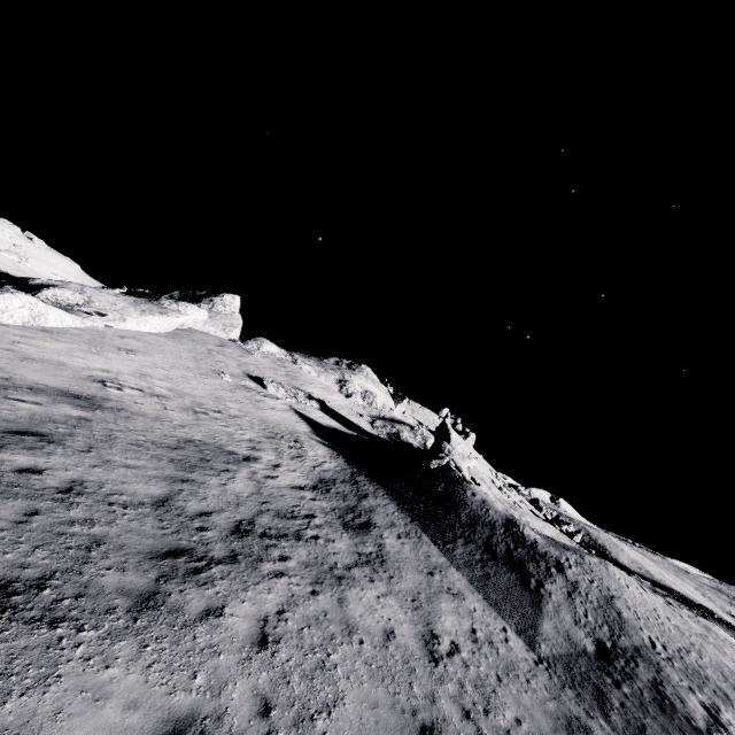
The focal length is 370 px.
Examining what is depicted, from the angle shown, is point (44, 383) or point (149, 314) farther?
point (149, 314)

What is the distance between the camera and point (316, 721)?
5.41 m

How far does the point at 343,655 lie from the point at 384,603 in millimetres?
2840

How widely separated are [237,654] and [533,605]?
10.8m

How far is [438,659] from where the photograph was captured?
830cm

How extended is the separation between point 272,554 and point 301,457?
10.3 metres

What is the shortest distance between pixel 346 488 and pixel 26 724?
569 inches

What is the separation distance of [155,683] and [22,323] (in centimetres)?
2021

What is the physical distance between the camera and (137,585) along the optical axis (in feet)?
21.6

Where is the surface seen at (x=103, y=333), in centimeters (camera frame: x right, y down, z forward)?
(-1626, -209, 2267)

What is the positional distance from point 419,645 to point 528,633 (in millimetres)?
4925

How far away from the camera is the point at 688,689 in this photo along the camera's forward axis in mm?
11148

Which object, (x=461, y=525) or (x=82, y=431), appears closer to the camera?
(x=82, y=431)

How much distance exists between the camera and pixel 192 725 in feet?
15.1

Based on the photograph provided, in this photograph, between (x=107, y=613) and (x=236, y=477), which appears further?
(x=236, y=477)

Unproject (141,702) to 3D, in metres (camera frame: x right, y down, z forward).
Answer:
(-2.82, 4.19, 4.60)

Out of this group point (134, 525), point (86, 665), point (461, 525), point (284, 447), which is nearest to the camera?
point (86, 665)

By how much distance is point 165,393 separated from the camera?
18844 millimetres

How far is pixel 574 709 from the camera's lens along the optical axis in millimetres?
8656

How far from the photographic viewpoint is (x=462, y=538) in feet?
52.6

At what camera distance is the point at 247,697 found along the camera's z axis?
209 inches

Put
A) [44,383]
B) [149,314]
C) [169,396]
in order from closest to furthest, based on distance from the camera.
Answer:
[44,383] < [169,396] < [149,314]

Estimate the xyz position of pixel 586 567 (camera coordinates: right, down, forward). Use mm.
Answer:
(9878, 9049, 16594)
